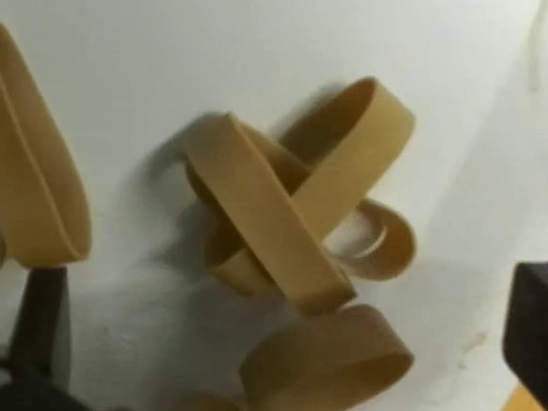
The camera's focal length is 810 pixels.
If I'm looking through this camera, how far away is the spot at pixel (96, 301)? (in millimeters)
Roughly 197 millimeters.
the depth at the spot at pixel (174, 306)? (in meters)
Roughly 0.202 meters.
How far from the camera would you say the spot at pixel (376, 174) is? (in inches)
Roughly 6.9 inches.
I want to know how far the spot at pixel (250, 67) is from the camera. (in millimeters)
Roughly 178 millimeters.
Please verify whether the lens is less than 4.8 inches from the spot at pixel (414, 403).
No.
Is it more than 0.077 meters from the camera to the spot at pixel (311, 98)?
Yes.
